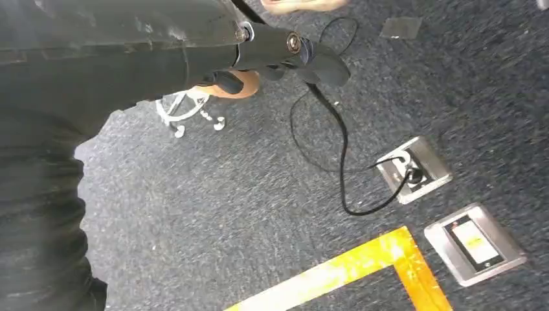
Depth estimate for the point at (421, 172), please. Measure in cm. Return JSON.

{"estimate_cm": 61}

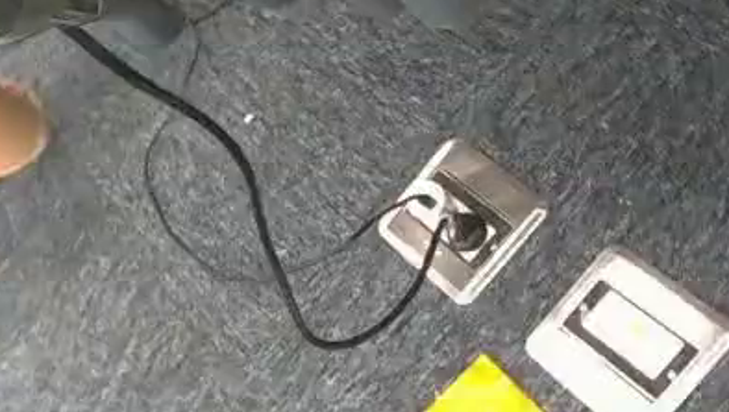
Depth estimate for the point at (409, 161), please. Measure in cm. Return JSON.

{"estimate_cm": 79}

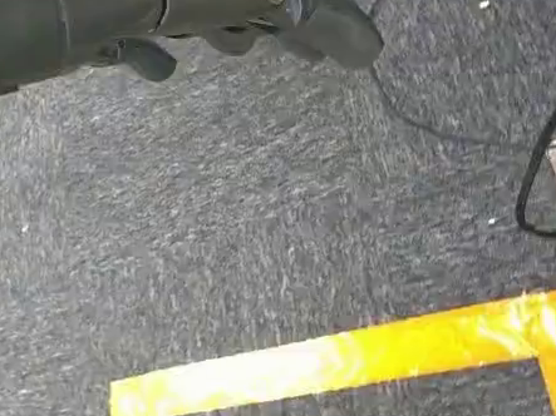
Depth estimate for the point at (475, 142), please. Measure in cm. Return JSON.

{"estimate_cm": 65}

